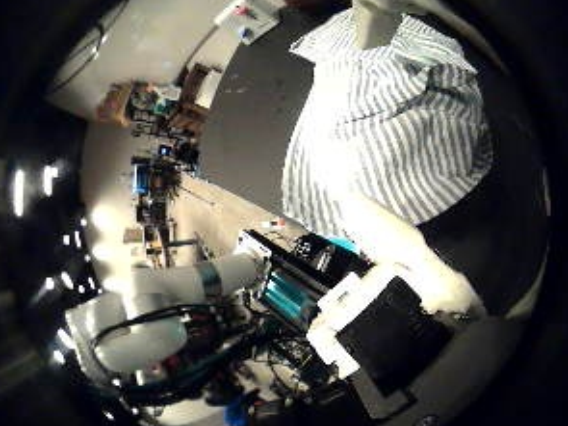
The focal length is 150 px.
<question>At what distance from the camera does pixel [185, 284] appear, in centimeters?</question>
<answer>I'd estimate 24.6 cm.</answer>
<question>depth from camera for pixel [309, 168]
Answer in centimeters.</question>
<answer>It's roughly 21.4 cm from the lens.</answer>
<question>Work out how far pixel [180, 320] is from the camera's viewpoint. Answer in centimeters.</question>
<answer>Around 18.2 cm.</answer>
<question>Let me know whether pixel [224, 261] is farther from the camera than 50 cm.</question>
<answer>no</answer>
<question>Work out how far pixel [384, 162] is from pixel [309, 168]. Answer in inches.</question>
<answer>About 4.2 in, straight-line.</answer>
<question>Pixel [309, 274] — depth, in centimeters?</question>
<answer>The depth is 31.5 cm.</answer>
